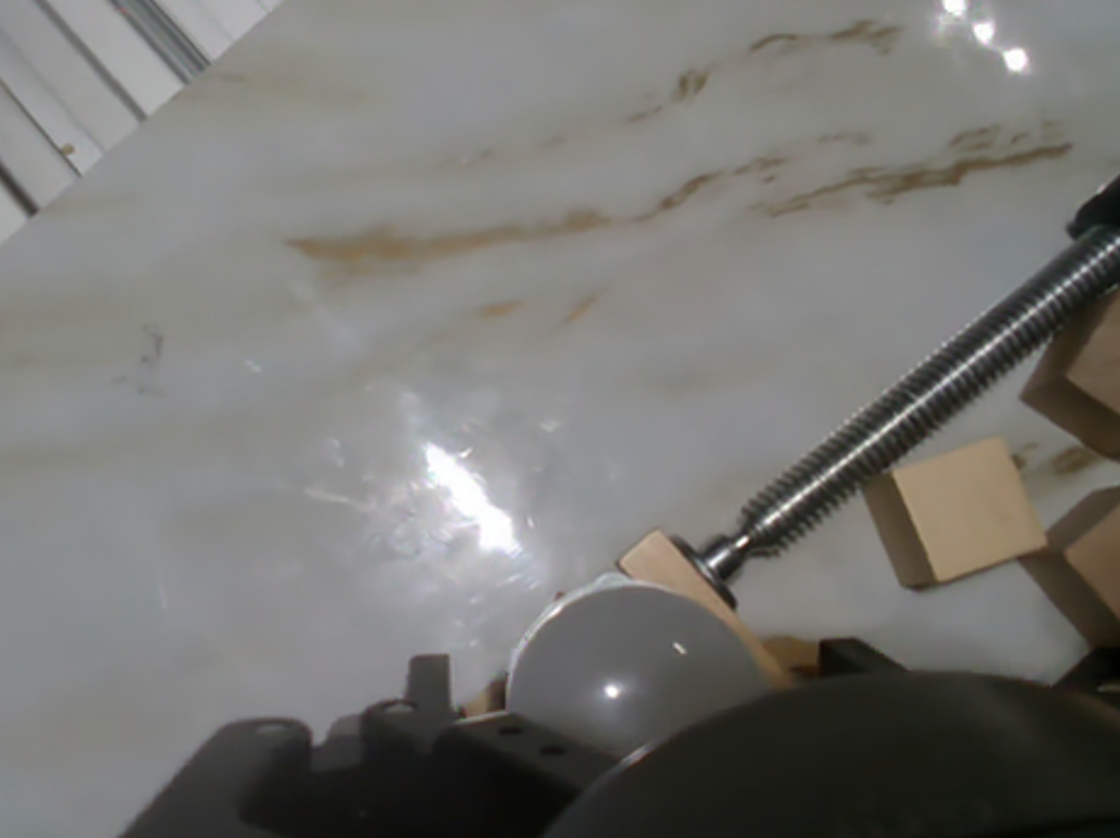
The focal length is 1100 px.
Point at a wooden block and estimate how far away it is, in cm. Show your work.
Location: (953, 516)
Opposite edges: (934, 456), (973, 571)
Apparent size = √((973 - 934)² + (571 - 456)²) = 121 px
True size ≈ 3.0 cm
Distance from the camera = focal length × true size / apparent size = 1100 × 3.0 / 121 = 27.3 cm
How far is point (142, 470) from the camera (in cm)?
33.0
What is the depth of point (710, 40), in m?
0.336
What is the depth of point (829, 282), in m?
0.320
